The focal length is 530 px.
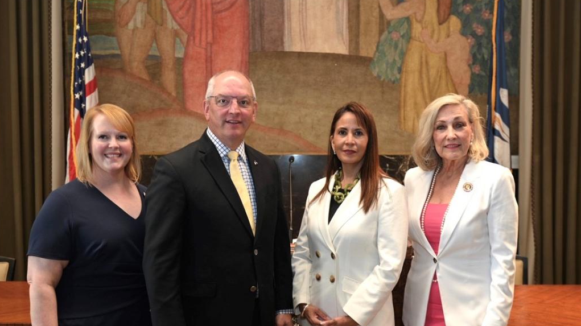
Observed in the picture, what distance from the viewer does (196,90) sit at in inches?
237

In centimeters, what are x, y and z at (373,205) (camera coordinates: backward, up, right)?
(-231, -18, 36)

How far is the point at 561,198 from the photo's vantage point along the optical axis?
5.88 metres

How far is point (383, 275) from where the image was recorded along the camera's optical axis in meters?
2.23

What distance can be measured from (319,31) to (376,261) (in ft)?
13.7

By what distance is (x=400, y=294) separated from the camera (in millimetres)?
2868

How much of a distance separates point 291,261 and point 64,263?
99 cm

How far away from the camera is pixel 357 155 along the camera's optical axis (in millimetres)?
2410

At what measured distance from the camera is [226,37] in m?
5.98

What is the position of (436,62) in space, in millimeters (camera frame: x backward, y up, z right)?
(-6079, 1156, 1683)

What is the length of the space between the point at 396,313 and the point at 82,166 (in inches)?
71.5

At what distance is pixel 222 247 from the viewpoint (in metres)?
2.06

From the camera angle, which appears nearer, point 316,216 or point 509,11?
point 316,216

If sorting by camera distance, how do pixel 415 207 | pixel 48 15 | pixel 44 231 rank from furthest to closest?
pixel 48 15, pixel 415 207, pixel 44 231

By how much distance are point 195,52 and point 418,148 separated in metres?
4.03

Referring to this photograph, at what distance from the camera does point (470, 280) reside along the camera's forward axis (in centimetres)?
225

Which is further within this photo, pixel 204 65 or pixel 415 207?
pixel 204 65

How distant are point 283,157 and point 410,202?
11.6ft

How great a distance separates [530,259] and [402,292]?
147 inches

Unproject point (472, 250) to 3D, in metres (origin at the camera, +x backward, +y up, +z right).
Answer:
(-2.25, -0.37, 0.78)

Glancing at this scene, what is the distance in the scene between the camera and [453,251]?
89.2 inches

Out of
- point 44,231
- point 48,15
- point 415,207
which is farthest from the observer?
point 48,15

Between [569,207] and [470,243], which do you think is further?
[569,207]
